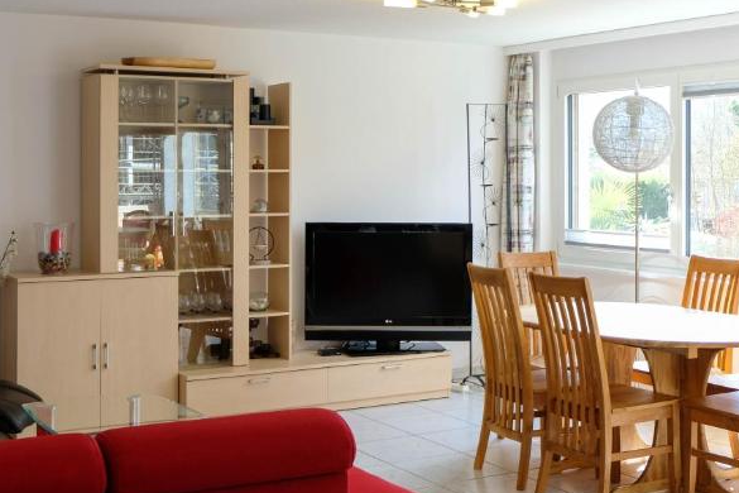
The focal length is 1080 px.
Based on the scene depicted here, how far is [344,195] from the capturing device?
738 centimetres

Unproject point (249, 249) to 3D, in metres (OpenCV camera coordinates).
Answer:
(-0.77, 0.02, 6.89)

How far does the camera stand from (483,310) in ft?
17.4

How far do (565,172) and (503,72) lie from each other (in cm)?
87

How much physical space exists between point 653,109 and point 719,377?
1.61 meters

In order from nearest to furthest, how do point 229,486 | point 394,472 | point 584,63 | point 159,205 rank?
point 229,486 → point 394,472 → point 159,205 → point 584,63

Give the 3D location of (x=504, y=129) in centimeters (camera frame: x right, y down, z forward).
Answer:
(101, -87, 802)

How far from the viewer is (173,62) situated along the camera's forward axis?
6.26 metres

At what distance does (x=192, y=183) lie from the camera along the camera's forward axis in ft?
21.5

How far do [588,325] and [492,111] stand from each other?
3.53 m

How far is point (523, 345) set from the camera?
5.06 meters

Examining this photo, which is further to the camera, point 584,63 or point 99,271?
point 584,63

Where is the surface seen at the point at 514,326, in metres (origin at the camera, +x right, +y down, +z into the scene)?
(0.68, 0.37, 5.05)

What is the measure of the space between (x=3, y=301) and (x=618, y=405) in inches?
137

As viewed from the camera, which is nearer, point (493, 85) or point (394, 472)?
point (394, 472)

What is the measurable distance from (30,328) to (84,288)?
1.18 feet

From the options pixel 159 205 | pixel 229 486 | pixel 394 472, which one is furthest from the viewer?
pixel 159 205

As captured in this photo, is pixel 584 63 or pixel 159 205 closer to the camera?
pixel 159 205

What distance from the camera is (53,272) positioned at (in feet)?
20.2

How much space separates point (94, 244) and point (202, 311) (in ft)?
2.64

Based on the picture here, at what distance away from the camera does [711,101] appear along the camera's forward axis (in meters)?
6.80

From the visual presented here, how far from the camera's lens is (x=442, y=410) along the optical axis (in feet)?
22.6

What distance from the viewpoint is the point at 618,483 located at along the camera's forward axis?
519 centimetres
